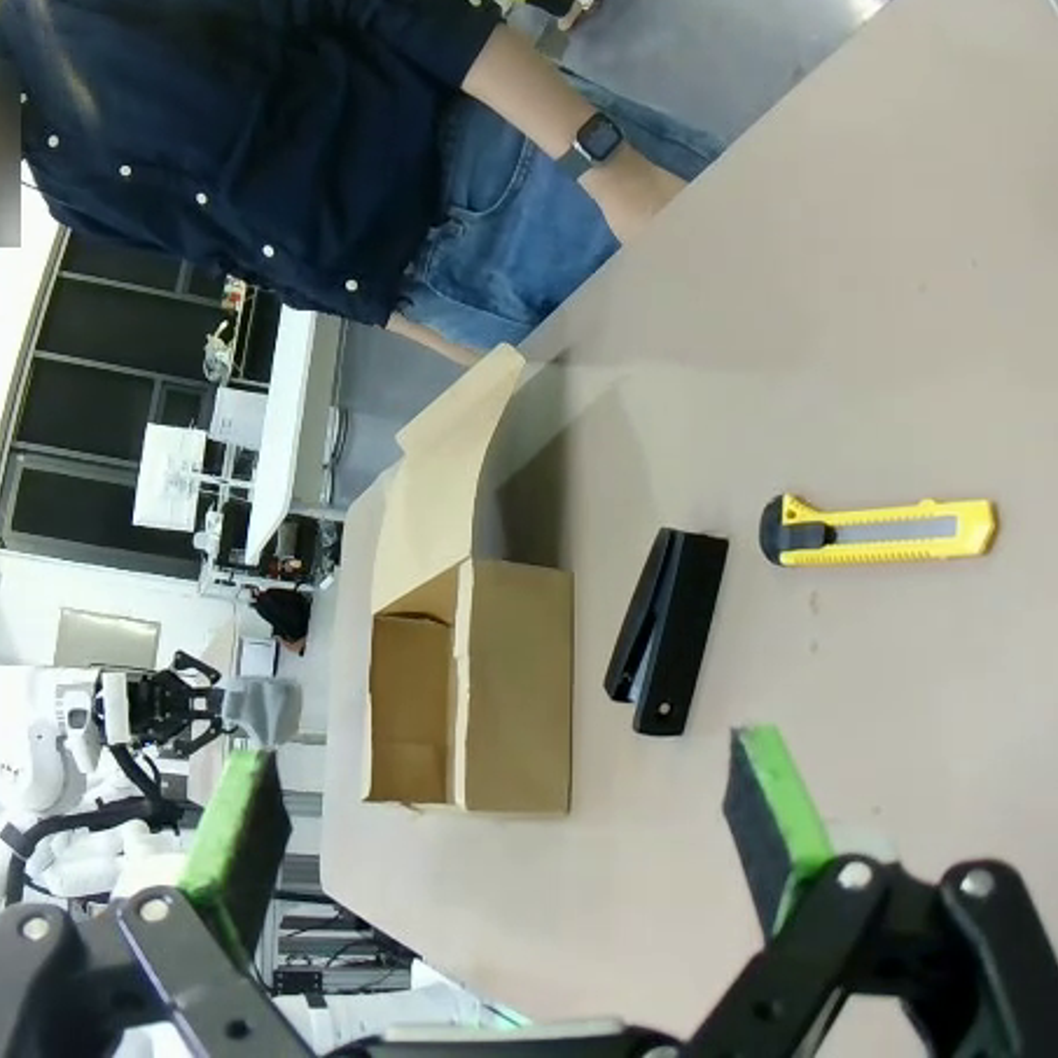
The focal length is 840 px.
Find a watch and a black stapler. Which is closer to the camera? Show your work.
Watch: at (601, 136), depth ≈ 68.6 cm
Black stapler: at (664, 631), depth ≈ 46.7 cm
Depths: 46.7 < 68.6
Closer to the camera: black stapler
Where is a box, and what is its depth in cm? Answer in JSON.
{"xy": [472, 631], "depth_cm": 59.1}
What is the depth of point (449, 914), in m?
0.741
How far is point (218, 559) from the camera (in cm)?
461.8
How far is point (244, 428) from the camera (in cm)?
481.0
